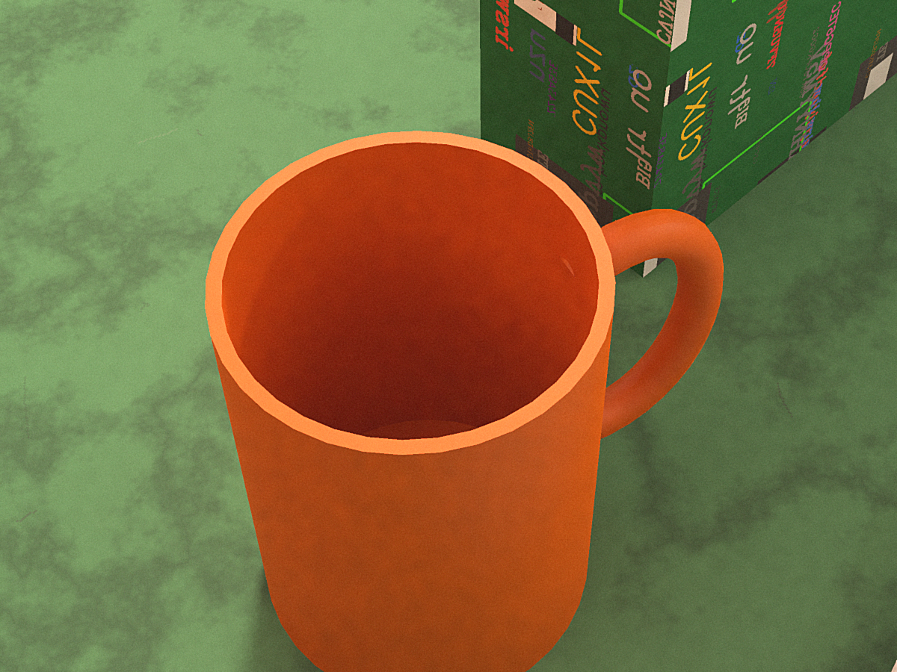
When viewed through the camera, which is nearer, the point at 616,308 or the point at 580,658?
the point at 580,658

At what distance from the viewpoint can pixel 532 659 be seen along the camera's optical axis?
14.43 inches

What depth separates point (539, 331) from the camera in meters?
0.36

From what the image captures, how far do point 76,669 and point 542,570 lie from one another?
4.42 inches

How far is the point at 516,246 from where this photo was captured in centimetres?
34.0

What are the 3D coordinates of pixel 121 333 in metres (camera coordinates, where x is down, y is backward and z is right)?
(-0.001, -0.427, -0.085)

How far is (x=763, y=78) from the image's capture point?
41.2cm

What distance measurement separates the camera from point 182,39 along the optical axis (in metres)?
0.49

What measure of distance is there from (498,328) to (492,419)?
0.04m

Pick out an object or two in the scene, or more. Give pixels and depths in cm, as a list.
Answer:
- mug (433, 345): 37.9 cm

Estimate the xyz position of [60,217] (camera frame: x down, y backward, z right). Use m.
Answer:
(-0.032, -0.451, -0.106)

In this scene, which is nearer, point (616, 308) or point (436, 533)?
point (436, 533)

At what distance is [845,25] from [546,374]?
137 millimetres

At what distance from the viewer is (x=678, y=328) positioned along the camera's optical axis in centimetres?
36.5

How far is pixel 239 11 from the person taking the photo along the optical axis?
19.60 inches

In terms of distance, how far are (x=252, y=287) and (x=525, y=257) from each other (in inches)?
2.23

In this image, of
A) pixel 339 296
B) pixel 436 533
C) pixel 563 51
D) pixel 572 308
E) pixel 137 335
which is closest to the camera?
pixel 436 533

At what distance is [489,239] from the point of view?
34.3cm
